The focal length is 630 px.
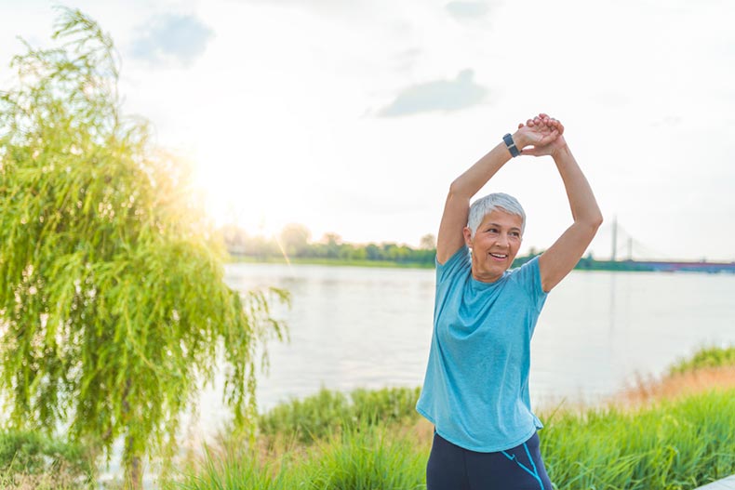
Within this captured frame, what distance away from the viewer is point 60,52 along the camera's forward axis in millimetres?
6164

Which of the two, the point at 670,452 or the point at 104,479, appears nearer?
the point at 670,452

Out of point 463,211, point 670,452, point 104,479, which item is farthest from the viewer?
point 104,479

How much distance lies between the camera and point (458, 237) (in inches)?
91.3

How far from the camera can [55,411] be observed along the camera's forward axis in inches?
232

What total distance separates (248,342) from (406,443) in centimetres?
249

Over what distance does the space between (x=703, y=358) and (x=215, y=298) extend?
1535 cm

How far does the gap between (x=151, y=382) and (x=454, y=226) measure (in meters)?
4.08

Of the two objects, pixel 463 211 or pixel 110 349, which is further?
pixel 110 349

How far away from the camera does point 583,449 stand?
427 cm

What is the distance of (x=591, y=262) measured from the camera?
151 ft

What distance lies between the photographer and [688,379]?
38.3ft

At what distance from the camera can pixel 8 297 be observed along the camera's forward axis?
212 inches

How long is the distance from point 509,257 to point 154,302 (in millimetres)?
4020

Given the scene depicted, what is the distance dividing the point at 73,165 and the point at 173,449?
2.78 metres

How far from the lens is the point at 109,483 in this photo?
14.6 ft

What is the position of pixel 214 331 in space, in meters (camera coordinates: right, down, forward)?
(-1.45, 0.82, 6.01)

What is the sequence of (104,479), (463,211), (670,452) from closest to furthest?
(463,211), (670,452), (104,479)

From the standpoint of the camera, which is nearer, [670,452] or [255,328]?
[670,452]

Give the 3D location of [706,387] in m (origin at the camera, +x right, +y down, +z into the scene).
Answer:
(4.03, 1.69, 7.54)

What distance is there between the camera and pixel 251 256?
25.2 feet

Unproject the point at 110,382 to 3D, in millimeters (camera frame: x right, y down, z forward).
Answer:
(-2239, 1198, 5523)

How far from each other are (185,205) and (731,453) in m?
4.99
